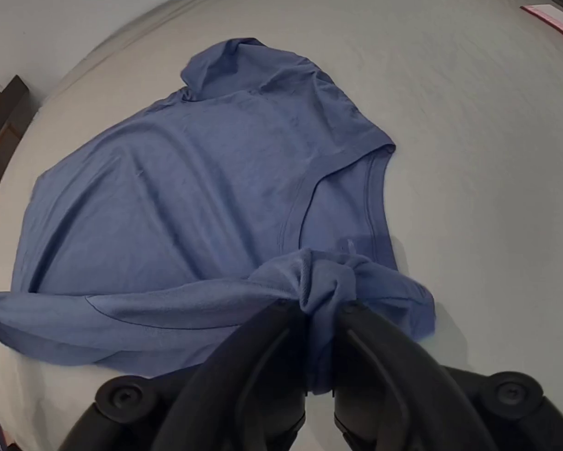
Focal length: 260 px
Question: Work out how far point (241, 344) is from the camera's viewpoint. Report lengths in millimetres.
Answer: Looks like 78 millimeters.

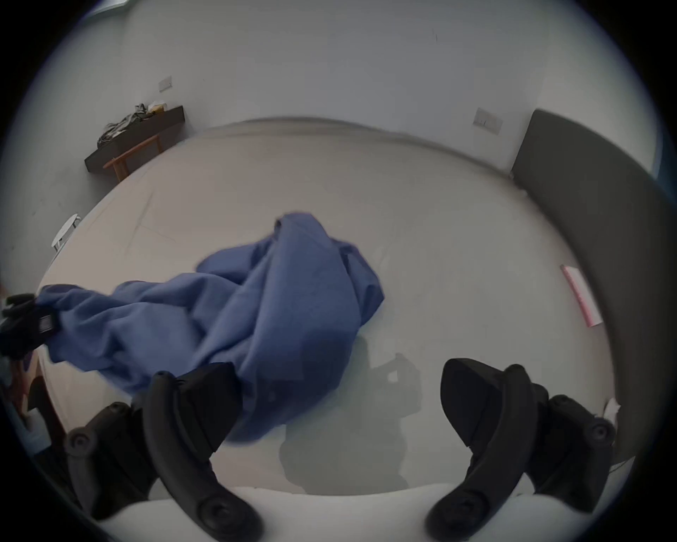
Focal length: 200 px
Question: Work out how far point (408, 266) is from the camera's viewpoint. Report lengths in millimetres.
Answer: Looks like 294 millimeters.

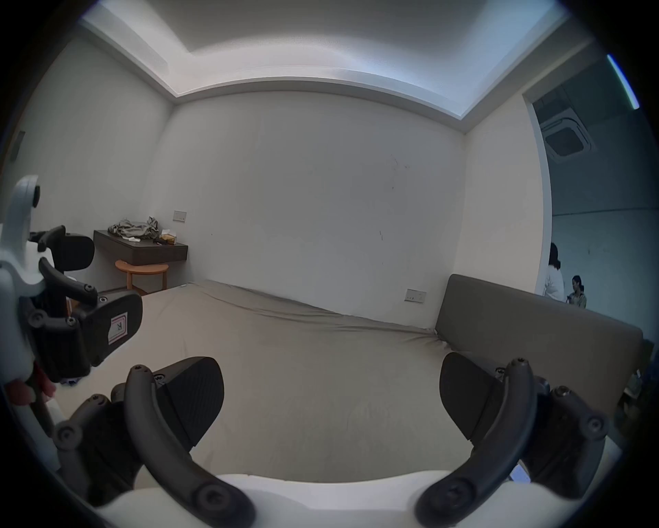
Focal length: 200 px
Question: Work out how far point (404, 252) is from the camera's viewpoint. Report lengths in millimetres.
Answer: Looks like 1439 millimeters.

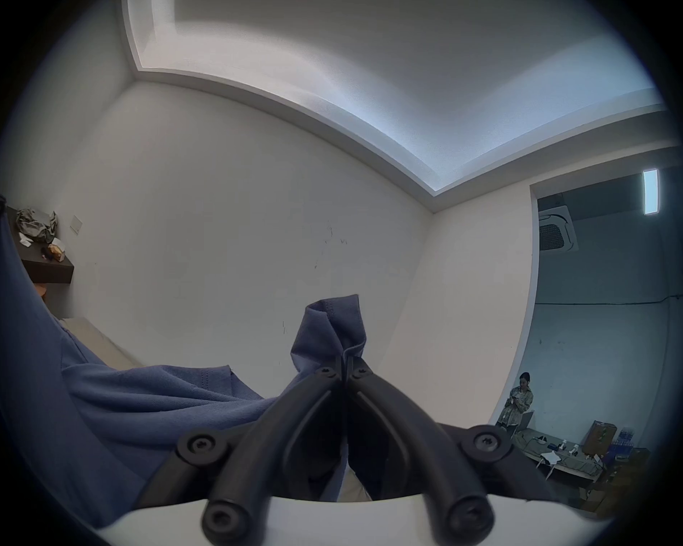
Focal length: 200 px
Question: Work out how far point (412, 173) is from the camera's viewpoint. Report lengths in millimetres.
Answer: Looks like 1295 millimeters.

